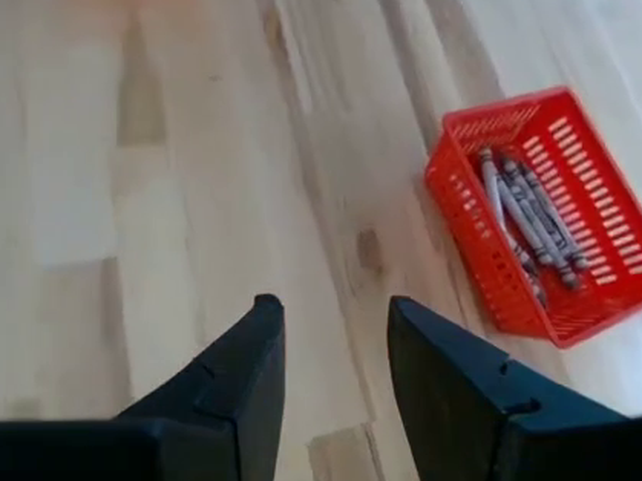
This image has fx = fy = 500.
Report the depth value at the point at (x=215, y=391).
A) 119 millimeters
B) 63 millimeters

B

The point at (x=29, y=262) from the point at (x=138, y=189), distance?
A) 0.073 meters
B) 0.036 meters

A

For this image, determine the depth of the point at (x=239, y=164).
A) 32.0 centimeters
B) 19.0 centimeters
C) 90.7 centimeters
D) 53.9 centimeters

A

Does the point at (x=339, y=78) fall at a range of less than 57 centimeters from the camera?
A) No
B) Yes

B

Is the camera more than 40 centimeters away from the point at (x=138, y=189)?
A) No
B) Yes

A

